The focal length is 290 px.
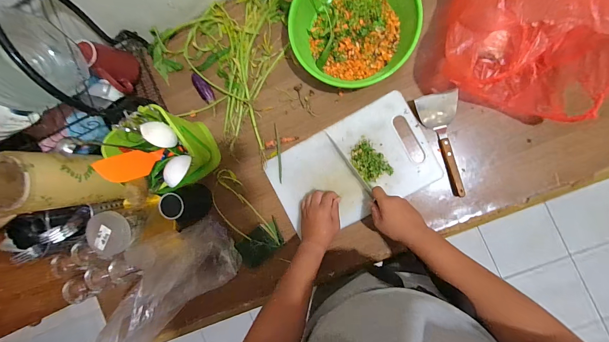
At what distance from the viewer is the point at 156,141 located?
545 millimetres

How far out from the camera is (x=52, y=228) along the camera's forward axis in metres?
0.644

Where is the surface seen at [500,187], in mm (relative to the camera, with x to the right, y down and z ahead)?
(434, 38, 640)

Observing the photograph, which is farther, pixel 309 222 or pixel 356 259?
pixel 356 259

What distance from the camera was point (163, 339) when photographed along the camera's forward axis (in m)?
0.625

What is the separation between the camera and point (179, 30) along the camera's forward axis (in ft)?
2.394

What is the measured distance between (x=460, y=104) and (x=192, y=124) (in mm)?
616

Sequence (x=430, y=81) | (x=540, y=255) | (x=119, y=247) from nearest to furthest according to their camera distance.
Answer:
(x=119, y=247), (x=430, y=81), (x=540, y=255)

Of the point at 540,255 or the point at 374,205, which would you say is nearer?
the point at 374,205

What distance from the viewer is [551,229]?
1.299m

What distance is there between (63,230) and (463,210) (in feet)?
2.914

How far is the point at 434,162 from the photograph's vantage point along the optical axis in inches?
25.71

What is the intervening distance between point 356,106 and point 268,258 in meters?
0.422

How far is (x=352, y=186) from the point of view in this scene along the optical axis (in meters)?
0.685

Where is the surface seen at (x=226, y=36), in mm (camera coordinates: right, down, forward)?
(-194, -334, 717)

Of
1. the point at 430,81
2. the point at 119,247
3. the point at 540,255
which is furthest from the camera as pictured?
the point at 540,255

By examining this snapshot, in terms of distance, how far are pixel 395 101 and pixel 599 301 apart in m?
1.402

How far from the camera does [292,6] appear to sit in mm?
623

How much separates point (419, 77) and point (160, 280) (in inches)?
28.75

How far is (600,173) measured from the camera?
0.621 m

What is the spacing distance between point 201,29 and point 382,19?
1.435 feet

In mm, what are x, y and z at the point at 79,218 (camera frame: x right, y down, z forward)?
(-517, 109, 662)
